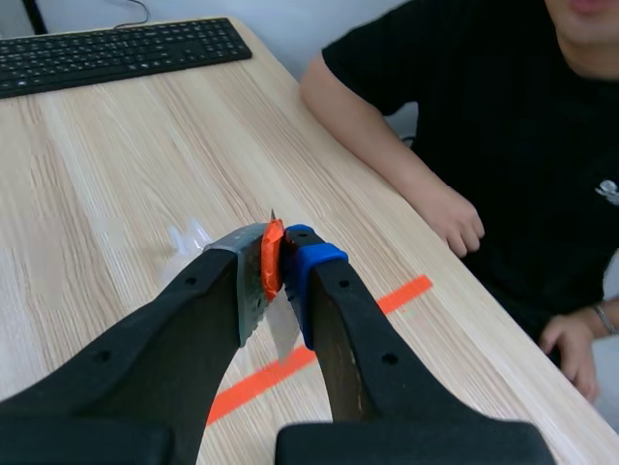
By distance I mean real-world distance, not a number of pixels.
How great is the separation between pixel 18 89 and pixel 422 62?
0.571 meters

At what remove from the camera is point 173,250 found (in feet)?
1.455

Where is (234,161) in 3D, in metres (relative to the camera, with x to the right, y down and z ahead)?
(-0.116, -0.099, 0.541)

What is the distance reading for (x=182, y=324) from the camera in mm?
76

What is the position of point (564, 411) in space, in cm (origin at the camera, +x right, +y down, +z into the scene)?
(28.4, 20.6, 42.6)

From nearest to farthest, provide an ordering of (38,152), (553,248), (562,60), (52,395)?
(52,395), (562,60), (38,152), (553,248)

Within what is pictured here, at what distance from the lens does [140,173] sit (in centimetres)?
49.6

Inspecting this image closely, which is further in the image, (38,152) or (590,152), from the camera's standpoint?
(38,152)

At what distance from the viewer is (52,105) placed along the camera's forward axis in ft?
1.757

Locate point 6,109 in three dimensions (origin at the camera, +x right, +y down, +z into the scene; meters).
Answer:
(-0.426, -0.166, 0.514)

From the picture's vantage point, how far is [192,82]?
2.033 feet

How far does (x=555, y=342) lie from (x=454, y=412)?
2.191ft

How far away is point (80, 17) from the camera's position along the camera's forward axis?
0.729m

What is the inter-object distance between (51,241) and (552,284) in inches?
27.47

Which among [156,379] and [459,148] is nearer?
[156,379]

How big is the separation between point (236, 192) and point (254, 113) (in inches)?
6.58

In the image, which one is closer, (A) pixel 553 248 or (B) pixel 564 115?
(B) pixel 564 115

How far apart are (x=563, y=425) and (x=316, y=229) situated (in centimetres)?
36.2

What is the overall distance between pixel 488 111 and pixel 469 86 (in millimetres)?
43

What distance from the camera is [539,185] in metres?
0.503

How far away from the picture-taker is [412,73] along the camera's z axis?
0.543 metres

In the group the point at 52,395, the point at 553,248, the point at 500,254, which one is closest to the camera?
the point at 52,395

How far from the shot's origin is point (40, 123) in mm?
512
